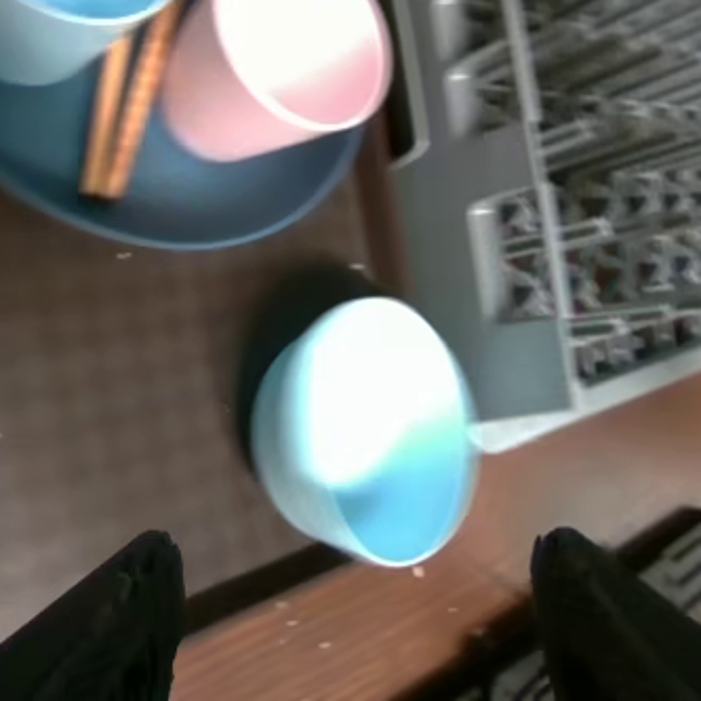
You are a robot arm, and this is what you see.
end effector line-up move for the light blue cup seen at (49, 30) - 9.5 cm left / 6.1 cm up
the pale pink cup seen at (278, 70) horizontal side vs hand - left
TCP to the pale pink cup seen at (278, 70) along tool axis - 24.6 cm
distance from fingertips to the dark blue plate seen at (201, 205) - 23.6 cm
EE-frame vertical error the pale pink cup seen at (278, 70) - 4.0 cm up
